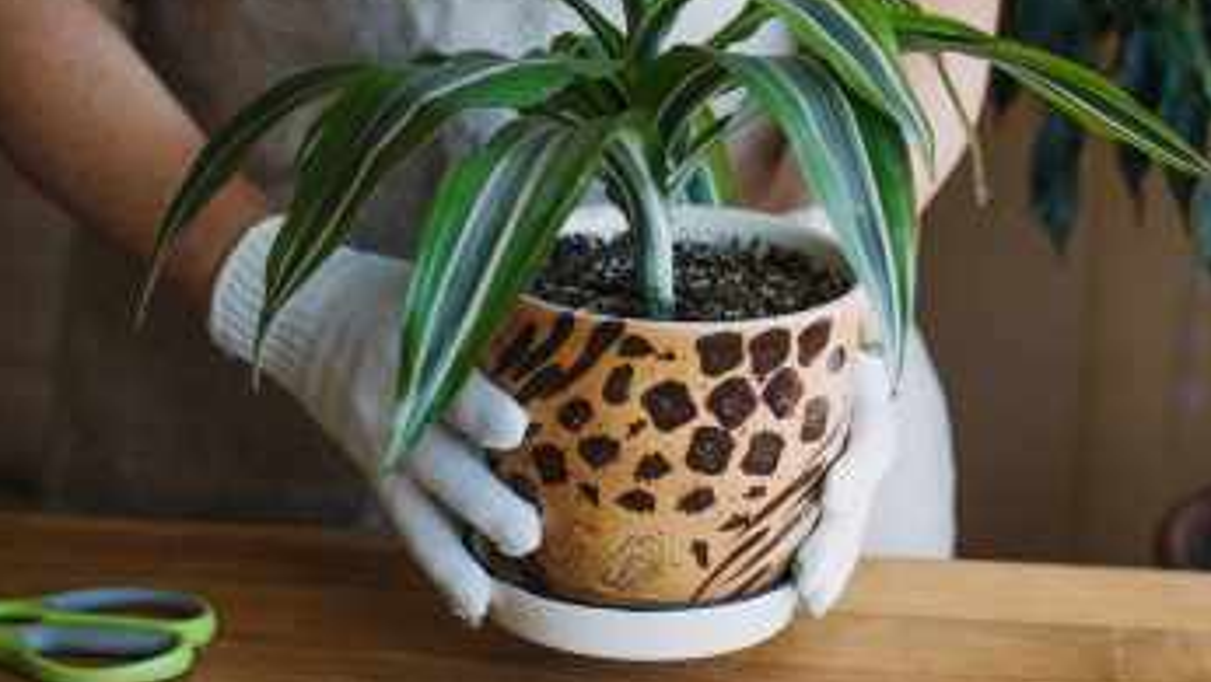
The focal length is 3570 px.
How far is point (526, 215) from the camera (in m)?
1.175
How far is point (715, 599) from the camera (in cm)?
129.8
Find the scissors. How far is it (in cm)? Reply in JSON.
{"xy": [26, 631], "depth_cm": 132.4}
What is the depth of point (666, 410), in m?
1.247
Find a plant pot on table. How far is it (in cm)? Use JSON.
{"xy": [677, 445], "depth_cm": 125.3}
